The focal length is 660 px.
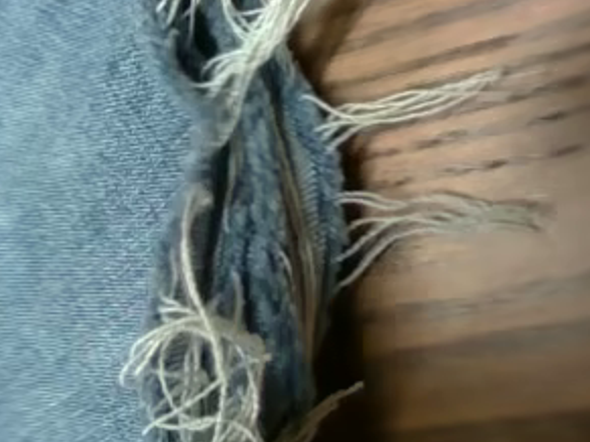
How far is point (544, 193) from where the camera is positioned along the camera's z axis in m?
0.085

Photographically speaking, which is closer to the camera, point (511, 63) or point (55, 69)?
point (511, 63)

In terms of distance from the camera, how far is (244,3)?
0.316ft

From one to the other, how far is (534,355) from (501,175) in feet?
0.077

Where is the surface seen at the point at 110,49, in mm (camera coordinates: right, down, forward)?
(-30, -28, 106)

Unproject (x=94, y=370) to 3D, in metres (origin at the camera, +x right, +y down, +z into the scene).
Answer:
(-0.037, 0.027, 0.117)

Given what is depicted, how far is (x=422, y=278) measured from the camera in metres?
0.092

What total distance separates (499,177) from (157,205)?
52 millimetres

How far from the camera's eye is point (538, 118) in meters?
0.084

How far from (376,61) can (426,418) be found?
5.0 cm

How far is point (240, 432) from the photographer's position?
3.34 inches

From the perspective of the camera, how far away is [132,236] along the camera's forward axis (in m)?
0.110

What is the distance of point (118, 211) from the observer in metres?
0.110

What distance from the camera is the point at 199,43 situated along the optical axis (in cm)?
10.1

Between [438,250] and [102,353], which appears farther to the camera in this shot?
[102,353]

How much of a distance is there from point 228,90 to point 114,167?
0.086 ft

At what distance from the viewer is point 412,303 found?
0.094 meters

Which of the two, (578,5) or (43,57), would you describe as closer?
(578,5)

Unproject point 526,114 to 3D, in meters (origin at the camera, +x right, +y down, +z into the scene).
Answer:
(0.028, -0.013, 0.085)

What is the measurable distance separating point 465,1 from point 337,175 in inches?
1.08

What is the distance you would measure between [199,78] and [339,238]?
0.032 meters
